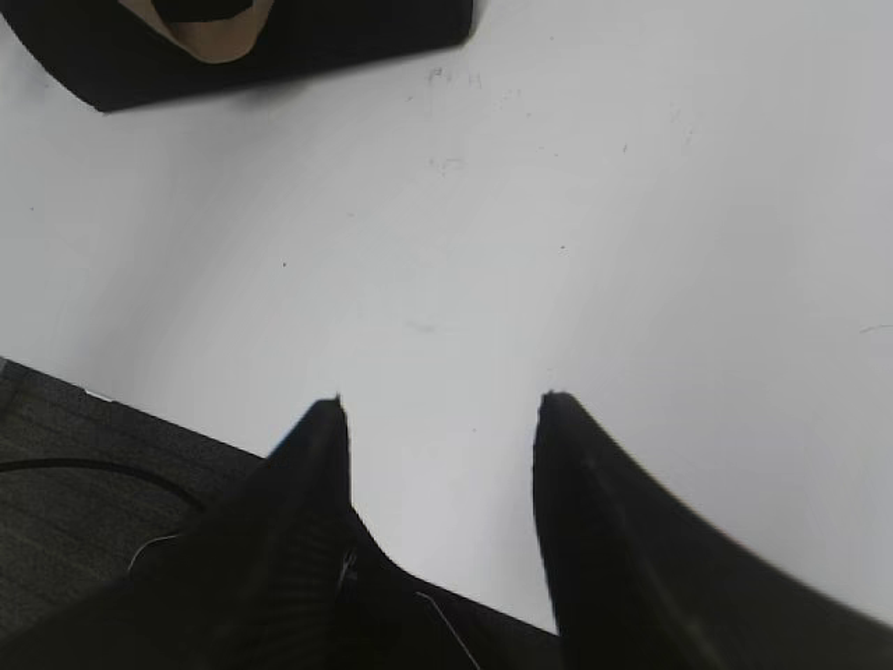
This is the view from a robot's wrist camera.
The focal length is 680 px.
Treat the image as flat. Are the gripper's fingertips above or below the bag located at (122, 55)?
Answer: The gripper's fingertips appear below the bag located at (122, 55) in the image.
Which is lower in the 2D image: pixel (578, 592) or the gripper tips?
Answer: Pixel (578, 592) is lower in the 2D image.
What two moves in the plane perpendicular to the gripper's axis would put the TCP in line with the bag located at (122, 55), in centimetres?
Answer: Move 17.8 cm left and 4.2 cm up.
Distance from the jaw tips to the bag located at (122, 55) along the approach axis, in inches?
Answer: Looks like 12.9 in.
